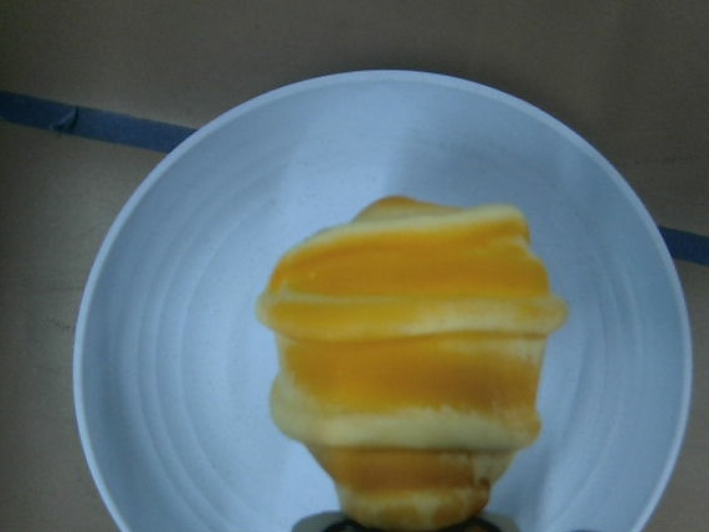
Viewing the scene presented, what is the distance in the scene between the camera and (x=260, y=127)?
179mm

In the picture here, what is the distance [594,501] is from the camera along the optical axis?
203mm

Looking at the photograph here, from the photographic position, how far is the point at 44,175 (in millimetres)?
202

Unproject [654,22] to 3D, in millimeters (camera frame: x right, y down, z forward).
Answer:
(103, -83, 200)

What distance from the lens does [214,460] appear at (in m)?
0.21

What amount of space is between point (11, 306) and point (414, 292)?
0.543 ft

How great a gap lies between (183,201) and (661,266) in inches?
6.02

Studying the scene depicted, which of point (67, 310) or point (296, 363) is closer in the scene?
point (296, 363)

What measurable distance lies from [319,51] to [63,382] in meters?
0.15

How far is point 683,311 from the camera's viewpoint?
0.18 m

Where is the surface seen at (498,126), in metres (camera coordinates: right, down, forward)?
(0.045, -0.044, 0.182)

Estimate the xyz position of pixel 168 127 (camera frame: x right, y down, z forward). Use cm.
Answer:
(-6.4, -4.8, 20.1)

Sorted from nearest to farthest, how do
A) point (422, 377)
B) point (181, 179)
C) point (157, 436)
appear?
1. point (422, 377)
2. point (181, 179)
3. point (157, 436)

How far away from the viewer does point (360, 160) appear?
0.20 metres

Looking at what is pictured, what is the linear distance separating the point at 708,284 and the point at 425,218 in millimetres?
148

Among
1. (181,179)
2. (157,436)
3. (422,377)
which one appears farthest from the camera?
(157,436)

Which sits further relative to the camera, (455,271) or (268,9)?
(268,9)

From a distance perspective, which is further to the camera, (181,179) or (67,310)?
(67,310)

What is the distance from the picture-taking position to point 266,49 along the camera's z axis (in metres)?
0.20

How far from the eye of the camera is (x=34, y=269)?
0.20 metres

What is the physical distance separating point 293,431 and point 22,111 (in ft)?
0.52

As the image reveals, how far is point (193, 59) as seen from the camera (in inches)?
7.80

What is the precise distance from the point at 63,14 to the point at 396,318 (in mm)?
166
